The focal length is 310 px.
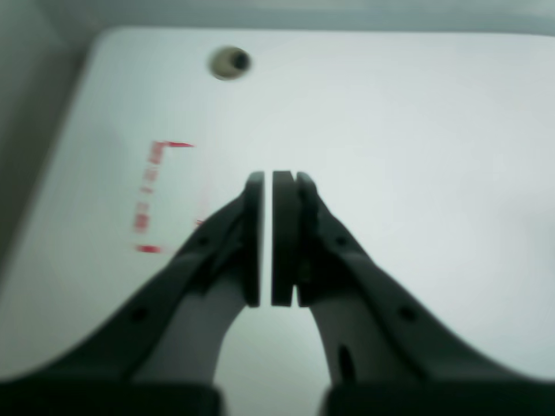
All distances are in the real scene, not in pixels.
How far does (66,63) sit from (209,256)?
2.300 ft

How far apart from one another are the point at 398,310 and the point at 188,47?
53.8cm

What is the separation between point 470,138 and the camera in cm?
41.4

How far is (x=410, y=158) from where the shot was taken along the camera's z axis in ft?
1.34

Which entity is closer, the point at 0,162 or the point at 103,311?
the point at 103,311

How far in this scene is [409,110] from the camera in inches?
17.14

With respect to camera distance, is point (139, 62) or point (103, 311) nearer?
point (103, 311)

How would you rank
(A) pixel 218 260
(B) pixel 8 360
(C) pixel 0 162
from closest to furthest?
(A) pixel 218 260, (B) pixel 8 360, (C) pixel 0 162

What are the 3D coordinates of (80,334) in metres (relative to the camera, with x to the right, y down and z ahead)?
(-0.216, 0.139, 0.341)

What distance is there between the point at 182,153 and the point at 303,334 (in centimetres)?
27.5

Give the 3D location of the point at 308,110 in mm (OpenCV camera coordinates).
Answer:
(43, -137, 441)

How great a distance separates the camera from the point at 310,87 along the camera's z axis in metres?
0.46

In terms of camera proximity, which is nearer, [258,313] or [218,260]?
[218,260]

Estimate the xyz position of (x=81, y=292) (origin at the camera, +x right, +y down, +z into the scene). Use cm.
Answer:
(-22.4, 9.7, 35.7)

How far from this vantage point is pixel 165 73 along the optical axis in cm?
47.9

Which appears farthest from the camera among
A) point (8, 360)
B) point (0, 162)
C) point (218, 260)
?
point (0, 162)

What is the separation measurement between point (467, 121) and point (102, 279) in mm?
505

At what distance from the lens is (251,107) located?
0.45 m

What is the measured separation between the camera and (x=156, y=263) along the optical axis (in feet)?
1.20

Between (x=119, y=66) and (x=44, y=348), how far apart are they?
40.6 cm

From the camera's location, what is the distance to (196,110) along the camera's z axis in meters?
0.45

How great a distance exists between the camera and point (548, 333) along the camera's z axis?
0.33 meters

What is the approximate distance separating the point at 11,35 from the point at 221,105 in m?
0.39
